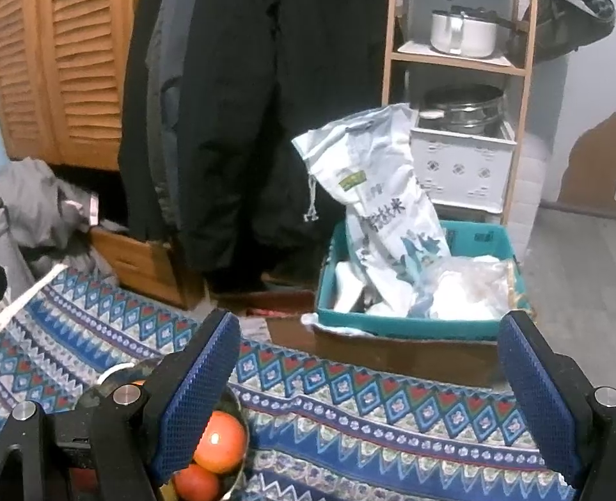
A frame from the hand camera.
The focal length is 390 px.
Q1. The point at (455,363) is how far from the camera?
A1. 634 millimetres

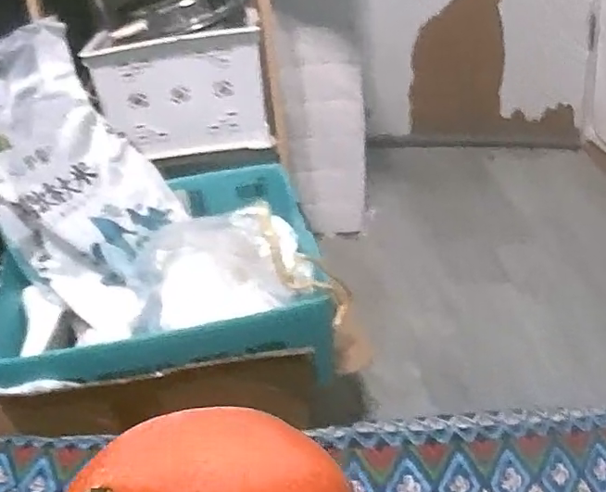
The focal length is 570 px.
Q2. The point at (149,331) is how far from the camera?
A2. 544 millimetres

